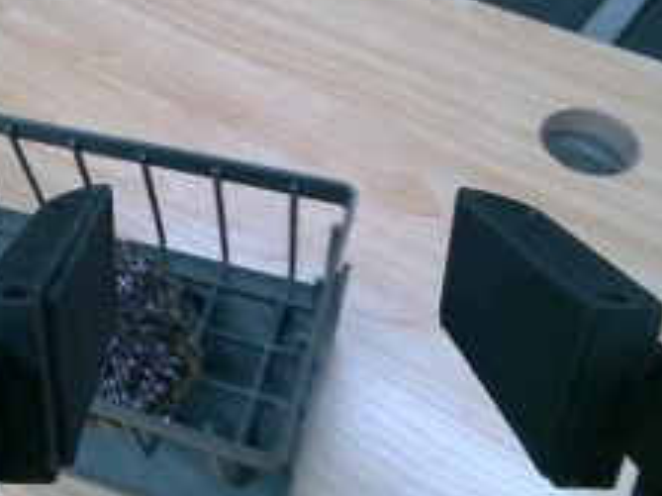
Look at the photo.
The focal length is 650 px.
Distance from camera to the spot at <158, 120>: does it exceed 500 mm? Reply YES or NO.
NO.
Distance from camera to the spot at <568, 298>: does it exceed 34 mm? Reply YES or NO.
YES.
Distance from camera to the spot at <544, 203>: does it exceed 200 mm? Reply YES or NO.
YES.
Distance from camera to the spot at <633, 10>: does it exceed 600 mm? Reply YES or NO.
YES.
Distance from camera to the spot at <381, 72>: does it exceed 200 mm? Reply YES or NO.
YES.
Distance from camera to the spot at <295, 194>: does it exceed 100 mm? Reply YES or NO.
YES.
